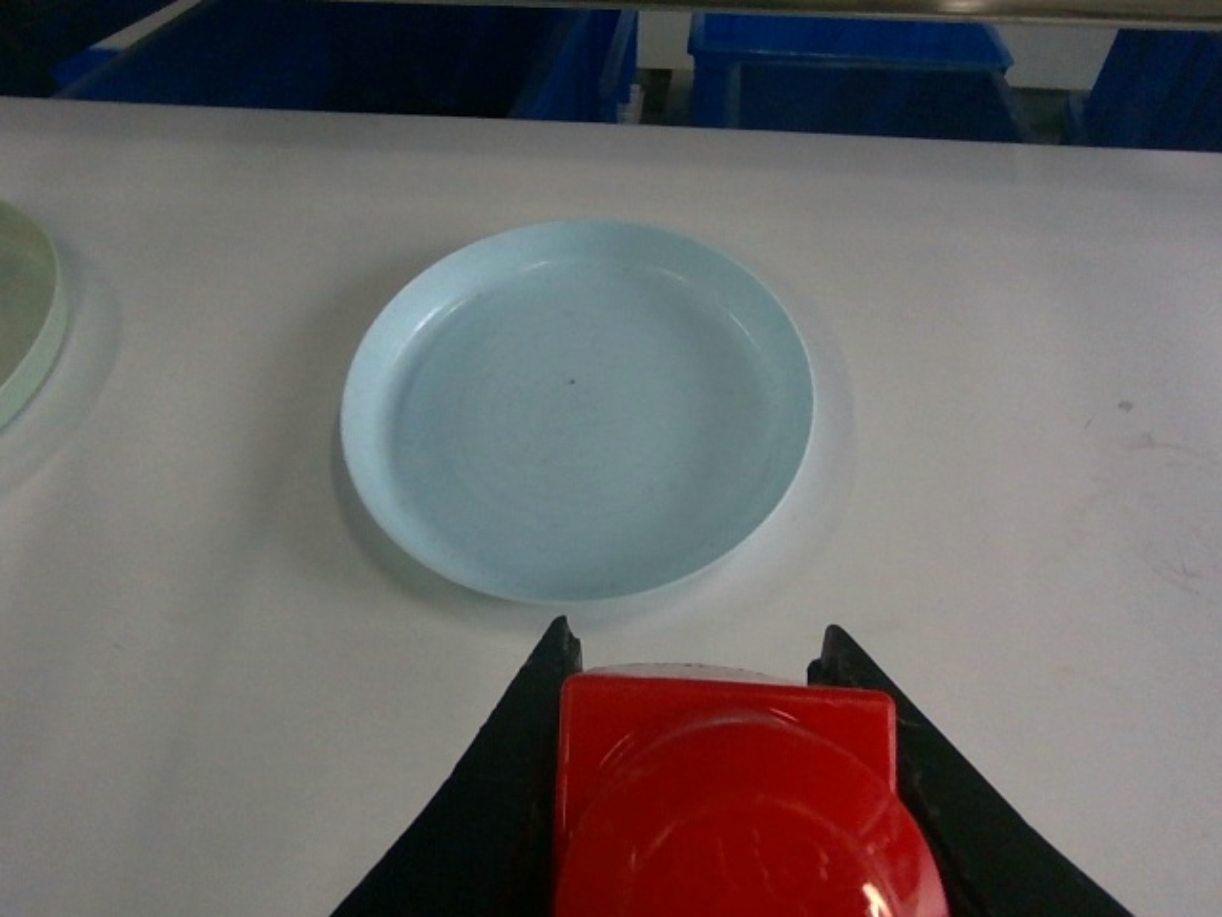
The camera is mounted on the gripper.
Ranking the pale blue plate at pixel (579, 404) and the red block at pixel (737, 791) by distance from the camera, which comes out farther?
The pale blue plate.
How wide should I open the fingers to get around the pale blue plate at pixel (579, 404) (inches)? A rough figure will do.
7 inches.
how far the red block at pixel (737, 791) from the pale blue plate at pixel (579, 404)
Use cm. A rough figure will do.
26 centimeters.
